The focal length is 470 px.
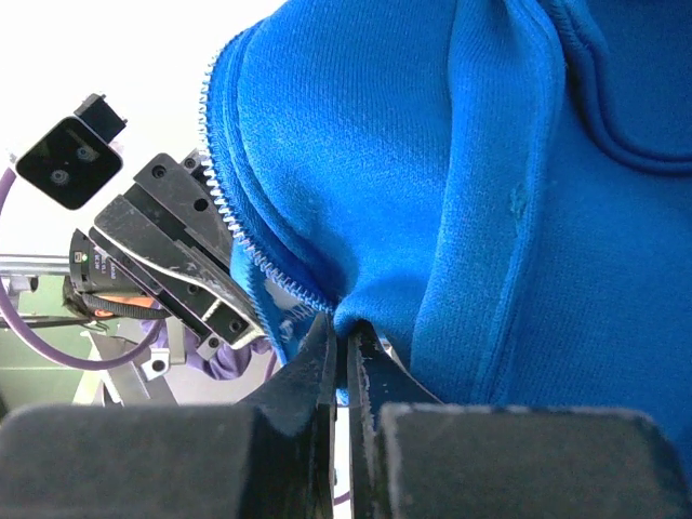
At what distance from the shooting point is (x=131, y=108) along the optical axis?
2.139 ft

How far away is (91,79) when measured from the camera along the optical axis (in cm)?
62.1

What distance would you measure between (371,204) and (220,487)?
0.11 metres

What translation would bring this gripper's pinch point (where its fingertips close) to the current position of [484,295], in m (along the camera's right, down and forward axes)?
(0.037, -0.011, -0.027)

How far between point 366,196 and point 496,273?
4.2 cm

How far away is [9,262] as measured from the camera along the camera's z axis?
762mm

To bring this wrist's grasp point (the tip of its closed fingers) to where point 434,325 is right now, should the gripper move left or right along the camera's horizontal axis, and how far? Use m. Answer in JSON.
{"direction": "right", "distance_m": 0.024}

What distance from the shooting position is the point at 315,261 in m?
0.15

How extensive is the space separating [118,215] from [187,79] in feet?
1.52

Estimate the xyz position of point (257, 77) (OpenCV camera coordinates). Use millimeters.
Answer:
(-25, -51, 132)

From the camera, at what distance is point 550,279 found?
0.421 feet

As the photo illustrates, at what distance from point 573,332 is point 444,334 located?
39mm

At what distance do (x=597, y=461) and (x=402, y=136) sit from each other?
109 mm

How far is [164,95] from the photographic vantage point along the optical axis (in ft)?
2.12

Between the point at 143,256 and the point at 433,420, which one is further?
the point at 143,256

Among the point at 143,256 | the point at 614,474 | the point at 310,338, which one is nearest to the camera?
the point at 614,474

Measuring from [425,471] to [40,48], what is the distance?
0.74m

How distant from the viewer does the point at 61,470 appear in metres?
0.03

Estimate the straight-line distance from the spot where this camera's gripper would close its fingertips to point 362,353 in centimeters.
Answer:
4.3

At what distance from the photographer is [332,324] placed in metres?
0.13

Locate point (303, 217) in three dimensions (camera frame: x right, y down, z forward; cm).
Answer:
(-1.3, -1.3, 14.2)

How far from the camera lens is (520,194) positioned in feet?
0.40

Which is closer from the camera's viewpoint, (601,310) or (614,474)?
(614,474)

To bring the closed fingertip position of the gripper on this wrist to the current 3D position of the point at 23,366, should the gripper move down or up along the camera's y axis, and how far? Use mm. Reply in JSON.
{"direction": "down", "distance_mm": 577}

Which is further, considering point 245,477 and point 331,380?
point 331,380

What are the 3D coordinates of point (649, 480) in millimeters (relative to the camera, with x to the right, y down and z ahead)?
(20, 15, 31)

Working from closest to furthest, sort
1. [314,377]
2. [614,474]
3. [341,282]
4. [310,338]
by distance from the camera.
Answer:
[614,474] < [314,377] < [310,338] < [341,282]
